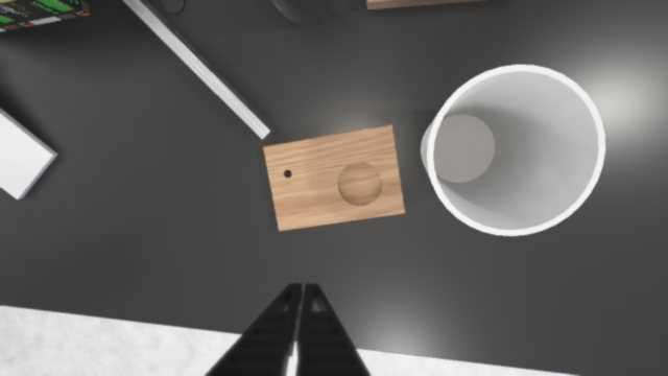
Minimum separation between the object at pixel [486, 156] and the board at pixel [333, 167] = 0.8 inches
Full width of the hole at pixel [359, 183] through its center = 1.5 inches
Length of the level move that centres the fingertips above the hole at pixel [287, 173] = 2.0 inches
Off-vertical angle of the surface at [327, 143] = 90 degrees
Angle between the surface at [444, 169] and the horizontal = 0 degrees
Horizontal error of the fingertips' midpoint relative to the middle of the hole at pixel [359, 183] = 0.8 inches
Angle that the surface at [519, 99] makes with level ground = 83 degrees
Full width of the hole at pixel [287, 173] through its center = 0.3 inches
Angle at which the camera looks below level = 81 degrees
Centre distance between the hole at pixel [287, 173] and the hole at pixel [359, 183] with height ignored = 2.4 inches
